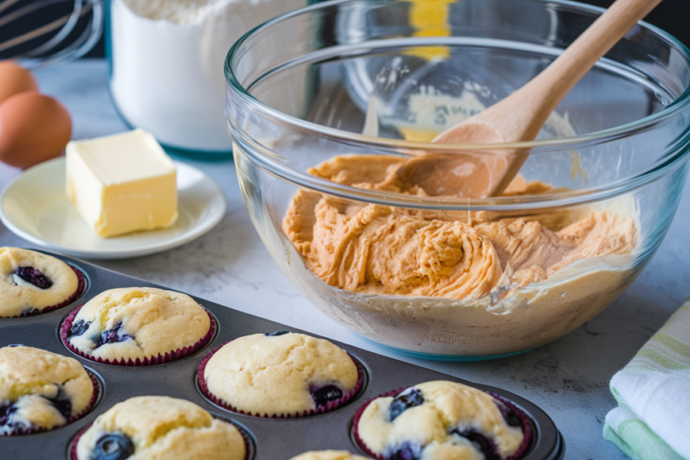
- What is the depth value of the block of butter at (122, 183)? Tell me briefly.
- It's about 26 inches away.
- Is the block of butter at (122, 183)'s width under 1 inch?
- no
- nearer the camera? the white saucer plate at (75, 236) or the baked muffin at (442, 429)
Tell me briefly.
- Should be the baked muffin.
